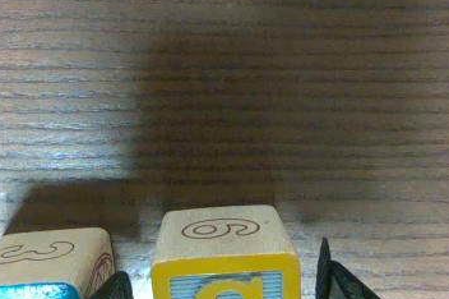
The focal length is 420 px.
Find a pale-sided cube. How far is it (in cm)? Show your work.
Location: (226, 272)
Edges: (155, 295), (300, 293)
Size in the image = sqrt((300 - 155)**2 + (295 - 293)**2) = 145 px
Physical size ~ 2.9 cm
Distance from the camera = focal length * physical size / size in the image = 420 * 2.9 / 145 = 8.4 cm
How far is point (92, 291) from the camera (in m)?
0.09
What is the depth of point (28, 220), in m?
0.11
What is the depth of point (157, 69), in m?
0.10
